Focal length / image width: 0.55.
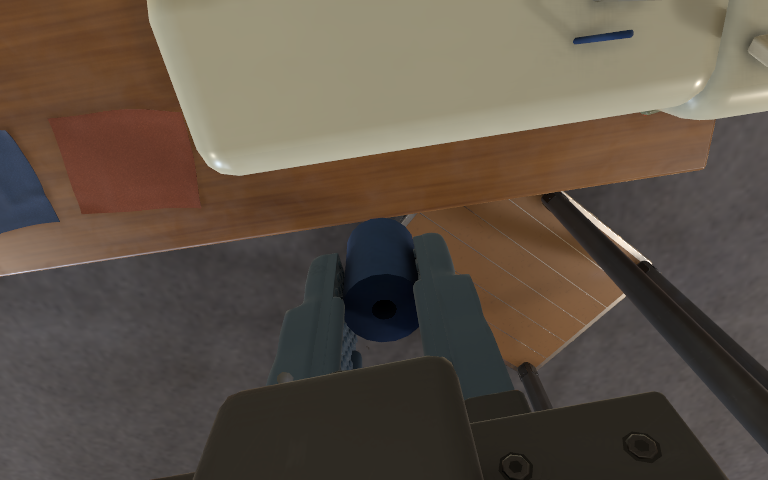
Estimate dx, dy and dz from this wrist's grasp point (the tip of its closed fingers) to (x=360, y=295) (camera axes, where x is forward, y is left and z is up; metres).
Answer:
(-0.025, 0.007, -0.004)

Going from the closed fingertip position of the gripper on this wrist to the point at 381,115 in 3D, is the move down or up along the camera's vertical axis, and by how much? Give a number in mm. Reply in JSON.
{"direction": "up", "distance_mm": 73}

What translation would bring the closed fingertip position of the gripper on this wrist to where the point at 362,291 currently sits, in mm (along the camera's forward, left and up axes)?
(-25, 6, -3)

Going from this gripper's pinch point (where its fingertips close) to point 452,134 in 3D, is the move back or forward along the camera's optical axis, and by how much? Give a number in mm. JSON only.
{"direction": "forward", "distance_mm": 59}

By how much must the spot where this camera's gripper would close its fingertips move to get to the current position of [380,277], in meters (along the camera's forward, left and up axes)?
(-0.027, 0.001, 0.002)

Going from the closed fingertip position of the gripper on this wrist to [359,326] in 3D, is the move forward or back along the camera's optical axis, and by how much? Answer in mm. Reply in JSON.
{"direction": "back", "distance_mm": 19}

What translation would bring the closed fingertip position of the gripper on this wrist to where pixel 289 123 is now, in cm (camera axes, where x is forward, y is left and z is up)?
(4.9, 4.5, 7.0)

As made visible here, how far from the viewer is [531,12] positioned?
0.19 metres

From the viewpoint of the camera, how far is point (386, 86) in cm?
20.0

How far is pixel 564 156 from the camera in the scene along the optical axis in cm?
52.2

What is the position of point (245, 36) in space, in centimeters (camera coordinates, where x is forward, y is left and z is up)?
(18.9, 6.1, 9.0)

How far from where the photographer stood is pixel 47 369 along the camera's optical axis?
1.64 meters

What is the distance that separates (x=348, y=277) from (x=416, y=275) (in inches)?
0.87

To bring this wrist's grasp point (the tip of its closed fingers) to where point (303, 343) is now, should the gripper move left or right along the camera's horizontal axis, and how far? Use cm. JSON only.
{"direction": "left", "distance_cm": 2.1}

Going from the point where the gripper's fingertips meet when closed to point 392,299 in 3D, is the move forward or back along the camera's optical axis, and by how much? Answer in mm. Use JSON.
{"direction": "back", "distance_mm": 23}

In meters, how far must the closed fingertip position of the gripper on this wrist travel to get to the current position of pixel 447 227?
1.11

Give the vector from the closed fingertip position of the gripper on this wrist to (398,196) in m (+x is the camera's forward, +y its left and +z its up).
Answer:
(0.382, -0.018, 0.068)

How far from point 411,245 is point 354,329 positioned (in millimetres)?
38

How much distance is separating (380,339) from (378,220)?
46 millimetres

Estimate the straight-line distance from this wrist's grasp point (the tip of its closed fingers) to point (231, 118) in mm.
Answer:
113
